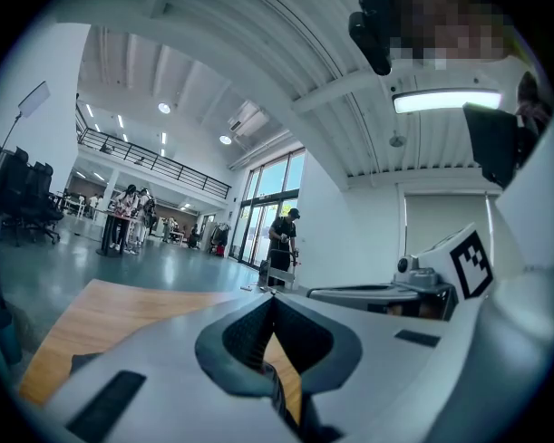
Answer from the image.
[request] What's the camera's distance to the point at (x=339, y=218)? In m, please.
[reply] 2.78
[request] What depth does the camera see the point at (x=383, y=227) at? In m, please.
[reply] 2.12
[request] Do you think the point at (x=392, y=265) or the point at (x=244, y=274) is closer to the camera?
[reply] point at (x=392, y=265)
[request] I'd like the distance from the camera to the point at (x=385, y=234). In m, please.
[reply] 2.08
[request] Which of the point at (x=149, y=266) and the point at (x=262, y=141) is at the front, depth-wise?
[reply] point at (x=149, y=266)
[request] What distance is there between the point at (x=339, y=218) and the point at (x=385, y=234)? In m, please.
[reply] 0.97
